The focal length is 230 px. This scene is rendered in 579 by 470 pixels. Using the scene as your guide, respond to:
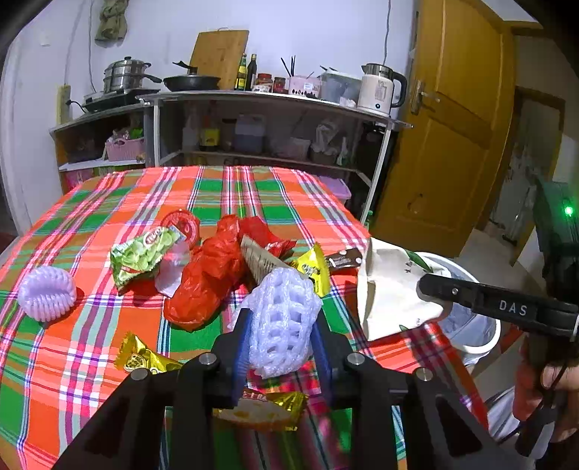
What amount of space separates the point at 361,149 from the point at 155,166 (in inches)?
43.21

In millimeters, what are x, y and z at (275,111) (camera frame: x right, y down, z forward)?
(-75, -699, 1170)

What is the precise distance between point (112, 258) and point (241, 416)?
0.537 feet

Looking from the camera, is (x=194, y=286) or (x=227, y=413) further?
(x=194, y=286)

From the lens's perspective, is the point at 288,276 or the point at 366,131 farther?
the point at 366,131

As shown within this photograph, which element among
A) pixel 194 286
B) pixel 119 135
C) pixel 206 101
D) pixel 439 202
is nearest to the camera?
pixel 194 286

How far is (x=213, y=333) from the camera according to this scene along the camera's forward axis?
0.541 feet

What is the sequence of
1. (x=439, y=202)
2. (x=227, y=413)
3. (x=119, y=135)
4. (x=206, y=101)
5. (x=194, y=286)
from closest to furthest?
(x=227, y=413)
(x=194, y=286)
(x=119, y=135)
(x=206, y=101)
(x=439, y=202)

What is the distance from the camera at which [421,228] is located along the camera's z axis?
1.254m

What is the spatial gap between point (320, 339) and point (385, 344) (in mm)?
124

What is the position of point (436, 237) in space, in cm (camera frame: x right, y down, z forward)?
(96.2, -0.6, 129.0)

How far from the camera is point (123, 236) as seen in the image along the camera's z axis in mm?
240

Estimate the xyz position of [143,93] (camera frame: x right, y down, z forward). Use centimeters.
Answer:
(-70.5, -72.6, 80.9)

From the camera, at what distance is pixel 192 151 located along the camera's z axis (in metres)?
1.130

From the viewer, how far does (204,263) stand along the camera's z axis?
156 millimetres

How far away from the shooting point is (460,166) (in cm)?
103.5

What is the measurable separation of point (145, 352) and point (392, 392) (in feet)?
0.482

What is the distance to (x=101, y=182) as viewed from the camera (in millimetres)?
382

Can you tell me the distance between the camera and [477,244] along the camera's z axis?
174.7 centimetres

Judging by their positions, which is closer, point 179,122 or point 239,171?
point 239,171

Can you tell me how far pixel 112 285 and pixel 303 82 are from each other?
3.561 ft

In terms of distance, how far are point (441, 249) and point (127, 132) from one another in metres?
1.960

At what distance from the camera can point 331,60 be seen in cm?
104.2
